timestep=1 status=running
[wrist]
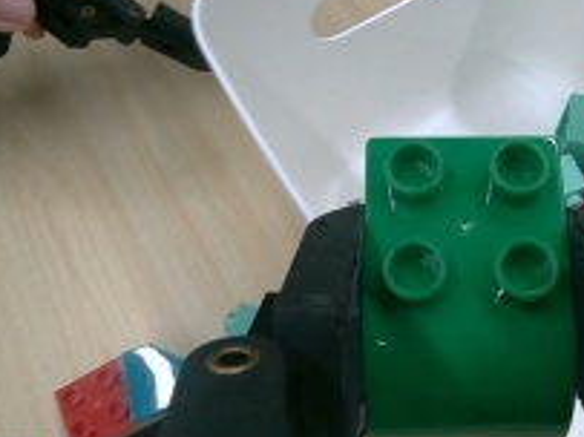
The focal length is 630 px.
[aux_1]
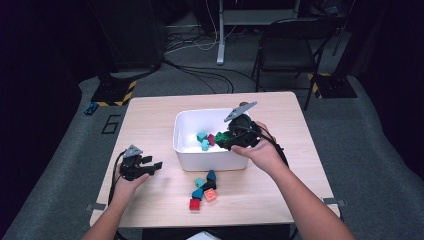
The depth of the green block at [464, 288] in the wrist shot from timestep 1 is 9.0 centimeters.
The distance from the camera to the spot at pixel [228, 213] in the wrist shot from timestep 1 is 34.7 centimeters.
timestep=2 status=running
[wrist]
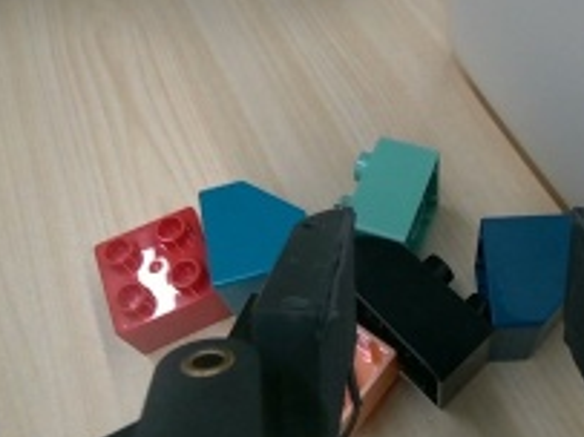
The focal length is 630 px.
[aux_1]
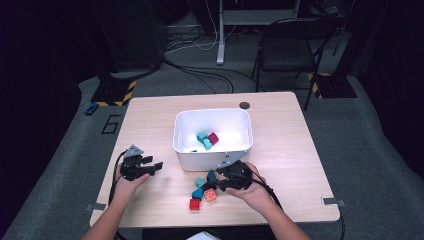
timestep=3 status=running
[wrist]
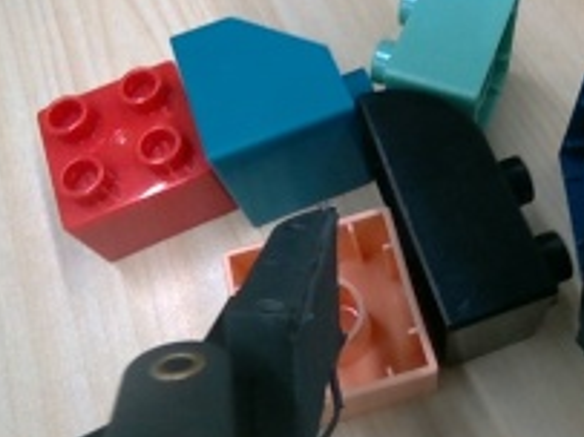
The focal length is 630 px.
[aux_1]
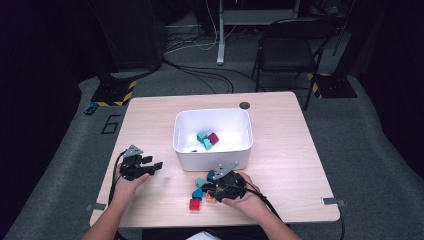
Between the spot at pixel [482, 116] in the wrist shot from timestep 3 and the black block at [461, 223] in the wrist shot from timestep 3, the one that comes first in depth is the black block at [461, 223] in the wrist shot from timestep 3.
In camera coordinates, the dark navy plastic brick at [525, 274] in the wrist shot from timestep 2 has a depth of 15.4 centimeters.
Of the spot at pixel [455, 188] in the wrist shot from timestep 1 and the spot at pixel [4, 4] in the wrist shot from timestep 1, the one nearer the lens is the spot at pixel [455, 188] in the wrist shot from timestep 1.
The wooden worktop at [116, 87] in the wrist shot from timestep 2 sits 25.8 centimeters from the camera.
